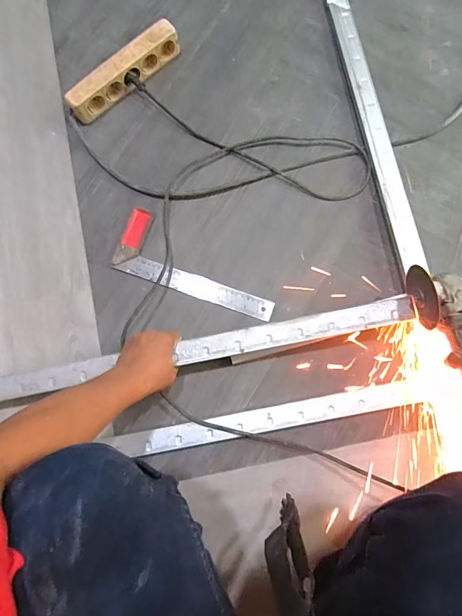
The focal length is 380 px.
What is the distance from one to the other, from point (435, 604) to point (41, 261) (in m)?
0.750

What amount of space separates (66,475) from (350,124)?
774 mm

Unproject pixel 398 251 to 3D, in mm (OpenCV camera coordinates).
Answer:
(303, -102, 698)

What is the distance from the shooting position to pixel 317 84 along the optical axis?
0.789m

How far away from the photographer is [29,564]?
0.265 meters

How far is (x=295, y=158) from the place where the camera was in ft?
2.493

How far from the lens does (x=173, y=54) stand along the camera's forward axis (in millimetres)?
794

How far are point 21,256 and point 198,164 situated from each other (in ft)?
1.262

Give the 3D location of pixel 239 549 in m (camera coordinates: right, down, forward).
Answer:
(0.015, 0.406, 0.647)

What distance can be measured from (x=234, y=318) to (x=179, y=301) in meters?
0.106

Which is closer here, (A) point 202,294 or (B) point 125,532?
(B) point 125,532

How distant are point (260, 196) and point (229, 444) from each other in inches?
18.30

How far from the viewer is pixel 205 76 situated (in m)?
0.797

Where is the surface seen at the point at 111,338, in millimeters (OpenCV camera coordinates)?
(-221, 56, 715)

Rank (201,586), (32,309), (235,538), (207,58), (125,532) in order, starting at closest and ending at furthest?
(125,532) < (201,586) < (235,538) < (32,309) < (207,58)

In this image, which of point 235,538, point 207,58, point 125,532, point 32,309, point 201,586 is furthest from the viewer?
point 207,58

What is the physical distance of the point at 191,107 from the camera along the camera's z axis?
78.6 centimetres

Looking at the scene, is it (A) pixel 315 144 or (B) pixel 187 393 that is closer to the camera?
(B) pixel 187 393

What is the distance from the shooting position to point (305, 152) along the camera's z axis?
764mm

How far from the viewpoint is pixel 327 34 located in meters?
0.803

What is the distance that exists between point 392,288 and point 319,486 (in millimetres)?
374

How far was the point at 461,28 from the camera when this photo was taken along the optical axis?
81.2cm

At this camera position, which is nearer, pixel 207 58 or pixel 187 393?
pixel 187 393
